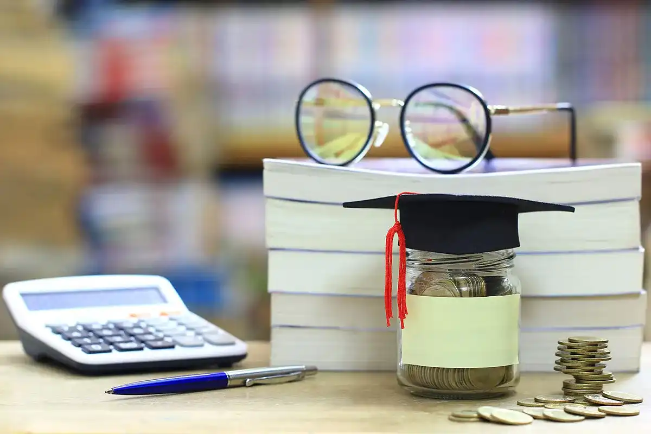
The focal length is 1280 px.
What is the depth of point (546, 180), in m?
0.771
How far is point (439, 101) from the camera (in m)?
0.782
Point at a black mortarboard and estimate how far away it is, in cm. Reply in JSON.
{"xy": [457, 221], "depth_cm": 69.5}
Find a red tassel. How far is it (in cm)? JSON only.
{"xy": [401, 268], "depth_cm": 70.6}
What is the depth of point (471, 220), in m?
0.697
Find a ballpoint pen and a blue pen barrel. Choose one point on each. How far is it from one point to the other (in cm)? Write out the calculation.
Ballpoint pen: at (215, 381), depth ≈ 72.1 cm
Blue pen barrel: at (175, 385), depth ≈ 70.5 cm
Gap in the image plane ≈ 2.0 cm
Depth gap = 72.1 - 70.5 = 1.6 cm
Total distance = sqrt(gap in the image plane^2 + depth gap^2) = sqrt(2.0^2 + 1.6^2) = 2.6 cm
